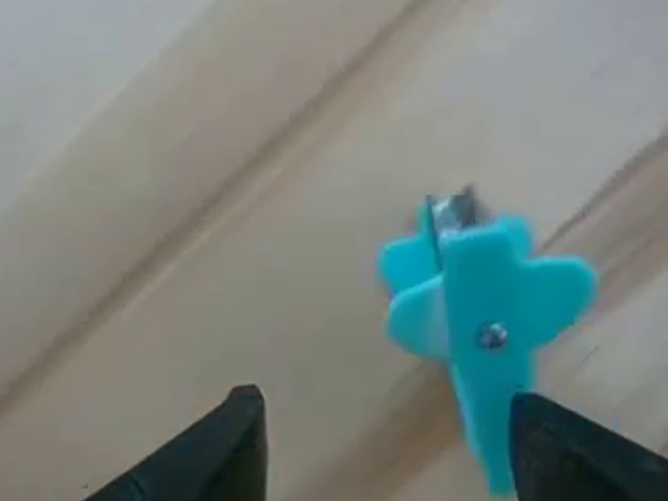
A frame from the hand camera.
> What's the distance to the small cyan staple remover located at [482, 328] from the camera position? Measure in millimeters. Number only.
129
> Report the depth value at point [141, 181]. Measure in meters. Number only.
0.148
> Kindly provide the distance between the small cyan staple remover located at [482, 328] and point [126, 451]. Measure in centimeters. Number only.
8.2
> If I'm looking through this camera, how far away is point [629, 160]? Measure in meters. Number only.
0.143
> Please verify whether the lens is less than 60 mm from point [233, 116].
no
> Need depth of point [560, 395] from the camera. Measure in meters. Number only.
0.139
